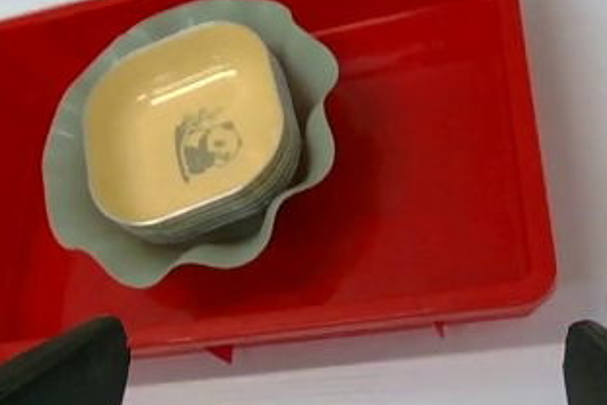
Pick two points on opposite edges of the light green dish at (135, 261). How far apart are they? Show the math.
True size: about 21.2 cm
Opposite edges: (91, 253), (295, 23)
Apparent size = sqrt((295 - 91)^2 + (253 - 23)^2) = 307 px
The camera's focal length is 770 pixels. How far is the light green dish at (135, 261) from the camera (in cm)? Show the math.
Depth = focal length * true size / apparent size = 770 * 21.2 / 307 = 53.2 cm
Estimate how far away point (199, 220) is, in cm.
50.6
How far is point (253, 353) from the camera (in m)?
0.52
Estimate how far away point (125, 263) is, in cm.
50.2
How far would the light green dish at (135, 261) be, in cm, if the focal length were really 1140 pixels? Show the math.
Depth = focal length * true size / apparent size = 1140 * 21.2 / 307 = 78.7 cm
